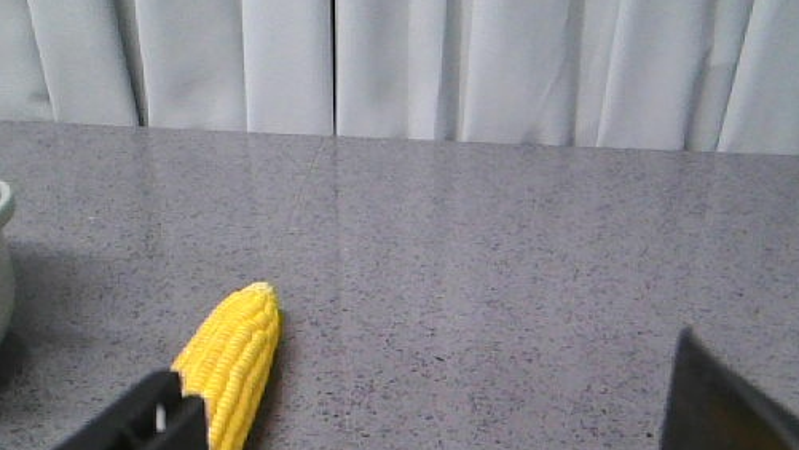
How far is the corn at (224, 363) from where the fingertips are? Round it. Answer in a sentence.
The separation between the fingertips and the corn at (224, 363) measures 30 centimeters.
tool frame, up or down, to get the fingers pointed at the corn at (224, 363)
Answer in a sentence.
In the gripper's frame, pointing straight at the corn at (224, 363) requires the gripper to move down.
